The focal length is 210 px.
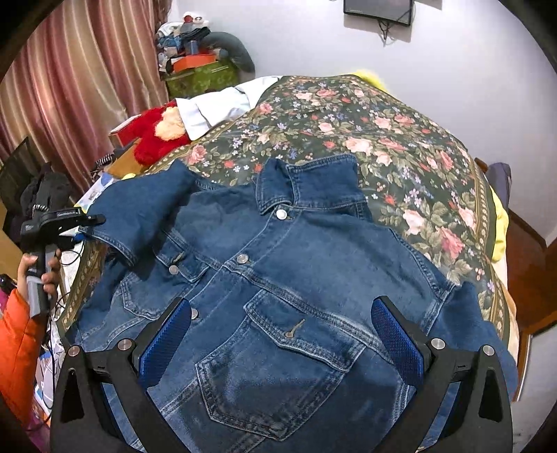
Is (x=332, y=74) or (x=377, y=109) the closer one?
(x=377, y=109)

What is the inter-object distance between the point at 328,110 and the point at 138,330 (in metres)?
0.674

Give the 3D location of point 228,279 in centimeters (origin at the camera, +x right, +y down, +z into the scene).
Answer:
(-6.8, 5.7, 27.0)

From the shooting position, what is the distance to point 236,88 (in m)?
0.703

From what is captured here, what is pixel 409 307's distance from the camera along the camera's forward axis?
198 millimetres

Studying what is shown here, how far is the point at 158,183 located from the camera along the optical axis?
33.0cm

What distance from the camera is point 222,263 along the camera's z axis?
0.993 ft

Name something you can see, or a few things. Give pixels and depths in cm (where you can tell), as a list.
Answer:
- floral bedspread (400, 146): 35.9 cm
- cluttered shelf (195, 59)
- yellow sheet (500, 223)
- chest pocket (296, 335): 19.7 cm
- red plush toy (157, 136): 50.9 cm
- blue denim jacket (279, 279): 25.6 cm

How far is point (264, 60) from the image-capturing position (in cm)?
123.8

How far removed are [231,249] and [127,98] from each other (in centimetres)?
180.6

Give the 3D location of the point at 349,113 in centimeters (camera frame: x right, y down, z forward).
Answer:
(20.6, -36.2, 53.6)

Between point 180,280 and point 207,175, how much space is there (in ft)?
0.744

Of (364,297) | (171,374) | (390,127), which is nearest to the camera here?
(171,374)

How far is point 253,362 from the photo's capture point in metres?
0.179

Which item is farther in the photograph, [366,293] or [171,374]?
[366,293]

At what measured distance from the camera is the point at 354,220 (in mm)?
282

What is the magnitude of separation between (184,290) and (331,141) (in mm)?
369

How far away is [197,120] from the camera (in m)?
0.566
